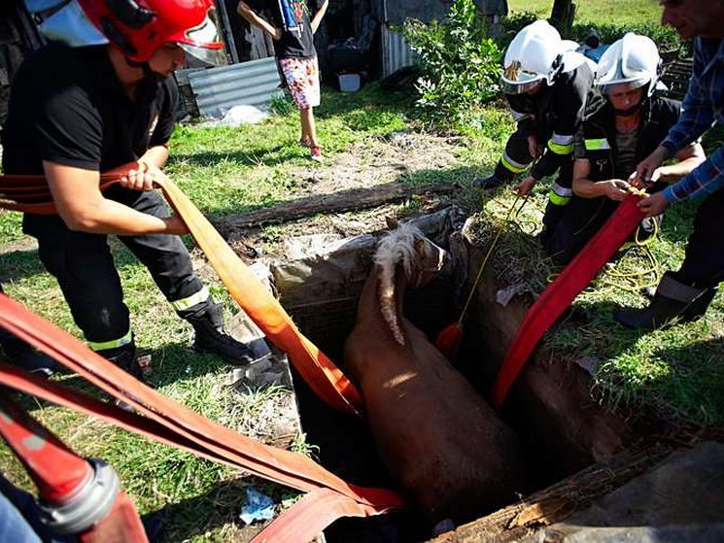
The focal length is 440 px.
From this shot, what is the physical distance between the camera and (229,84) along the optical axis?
27.0 ft

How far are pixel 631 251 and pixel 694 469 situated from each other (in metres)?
2.04

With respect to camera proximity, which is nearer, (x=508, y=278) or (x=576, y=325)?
(x=576, y=325)

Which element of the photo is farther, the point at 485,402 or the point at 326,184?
the point at 326,184

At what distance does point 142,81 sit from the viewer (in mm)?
2192

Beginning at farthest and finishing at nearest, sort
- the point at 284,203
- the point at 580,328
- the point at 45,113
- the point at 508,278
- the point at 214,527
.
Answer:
1. the point at 284,203
2. the point at 508,278
3. the point at 580,328
4. the point at 214,527
5. the point at 45,113

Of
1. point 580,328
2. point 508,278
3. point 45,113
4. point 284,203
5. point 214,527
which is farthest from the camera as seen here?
point 284,203

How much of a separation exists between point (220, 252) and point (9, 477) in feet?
5.48

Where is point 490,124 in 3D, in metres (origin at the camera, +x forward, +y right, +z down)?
(6.62, 1.94, -2.22)

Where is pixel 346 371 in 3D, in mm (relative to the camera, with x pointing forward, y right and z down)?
(3667, -125, 826)

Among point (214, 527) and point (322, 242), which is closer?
point (214, 527)

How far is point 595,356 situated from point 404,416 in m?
1.30

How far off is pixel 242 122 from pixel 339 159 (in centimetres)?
277

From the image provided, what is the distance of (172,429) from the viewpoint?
5.01ft

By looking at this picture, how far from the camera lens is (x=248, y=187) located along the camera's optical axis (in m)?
5.38

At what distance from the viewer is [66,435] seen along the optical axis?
8.84 ft

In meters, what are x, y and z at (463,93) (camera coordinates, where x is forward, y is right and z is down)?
(6.86, 1.58, -2.78)

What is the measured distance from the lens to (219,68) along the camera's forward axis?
823cm

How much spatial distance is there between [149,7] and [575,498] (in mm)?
2882

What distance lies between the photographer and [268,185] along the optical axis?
17.8ft

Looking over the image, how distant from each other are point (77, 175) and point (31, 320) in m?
1.03

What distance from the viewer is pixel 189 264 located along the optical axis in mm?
2924

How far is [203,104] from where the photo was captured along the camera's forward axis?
821 cm
